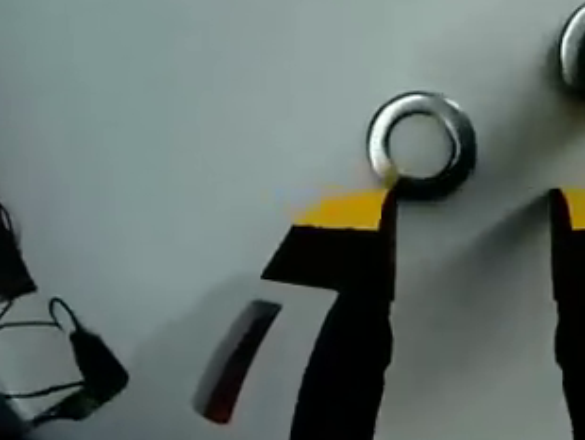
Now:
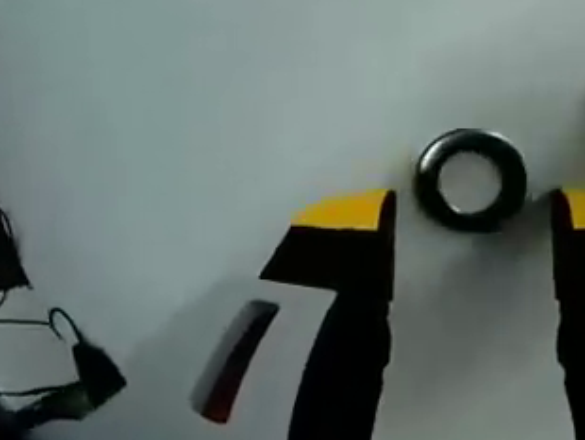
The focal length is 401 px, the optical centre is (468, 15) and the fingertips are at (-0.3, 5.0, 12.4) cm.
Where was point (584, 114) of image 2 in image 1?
[534, 78]
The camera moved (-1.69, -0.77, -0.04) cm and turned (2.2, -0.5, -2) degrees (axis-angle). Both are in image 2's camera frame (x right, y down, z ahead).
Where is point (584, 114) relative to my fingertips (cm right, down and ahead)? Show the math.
In image 1: (534, 78)
Lens distortion: too large to triangulate
Depth by eye ≈ 12.9 cm
Right of the camera ≈ 3.9 cm
Down from the camera ≈ 3.3 cm
From the fingertips = (right, down, depth) - fingertips = (3.9, 3.3, 12.9) - (-0.3, 5.0, 12.4) = (4.2, -1.7, 0.5) cm
Would the fingertips close on that exact spot? maybe
